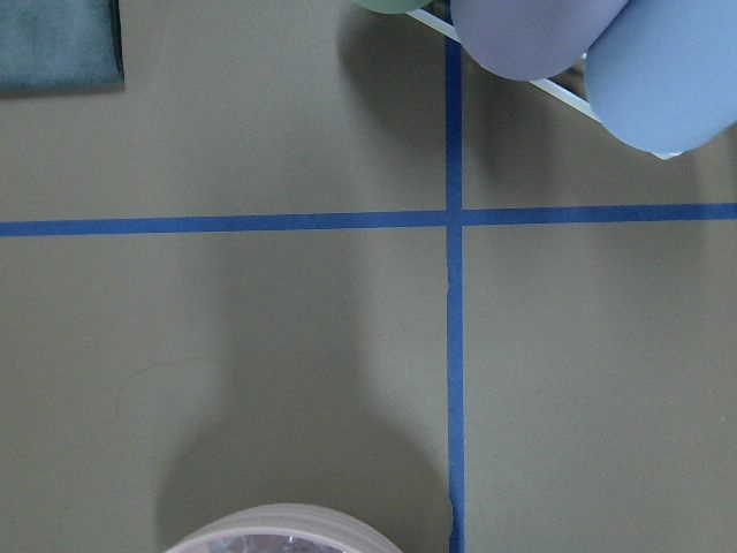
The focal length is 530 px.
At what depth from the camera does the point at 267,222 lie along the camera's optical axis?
1.145 feet

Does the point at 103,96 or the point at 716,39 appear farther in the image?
the point at 103,96

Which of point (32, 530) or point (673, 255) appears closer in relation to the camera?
point (673, 255)

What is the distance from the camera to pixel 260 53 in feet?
1.130

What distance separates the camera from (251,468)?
0.358 m

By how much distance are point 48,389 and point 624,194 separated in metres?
0.403

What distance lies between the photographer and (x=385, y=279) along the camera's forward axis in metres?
0.344

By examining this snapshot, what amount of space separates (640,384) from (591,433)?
4.4 centimetres

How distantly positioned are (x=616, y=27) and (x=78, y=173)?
0.333 meters

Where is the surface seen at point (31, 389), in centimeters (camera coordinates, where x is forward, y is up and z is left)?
(37.0, -8.0, 23.6)

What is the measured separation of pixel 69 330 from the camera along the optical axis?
0.366 metres

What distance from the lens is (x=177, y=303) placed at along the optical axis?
357mm

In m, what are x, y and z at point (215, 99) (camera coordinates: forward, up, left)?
(0.348, 0.115, 0.101)

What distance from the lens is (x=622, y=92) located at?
24.5cm

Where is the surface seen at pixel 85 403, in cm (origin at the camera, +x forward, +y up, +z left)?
(36.7, -8.9, 19.6)

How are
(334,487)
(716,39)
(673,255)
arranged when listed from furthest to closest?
(334,487)
(673,255)
(716,39)

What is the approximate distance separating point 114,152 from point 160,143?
0.108ft

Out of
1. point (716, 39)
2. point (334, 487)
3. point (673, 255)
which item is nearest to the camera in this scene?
point (716, 39)

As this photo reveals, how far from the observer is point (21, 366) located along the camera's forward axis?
1.215 ft

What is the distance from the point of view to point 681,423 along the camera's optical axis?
1.086 feet

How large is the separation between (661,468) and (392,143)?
266mm

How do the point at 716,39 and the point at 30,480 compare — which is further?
the point at 30,480

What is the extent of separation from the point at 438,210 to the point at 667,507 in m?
0.236
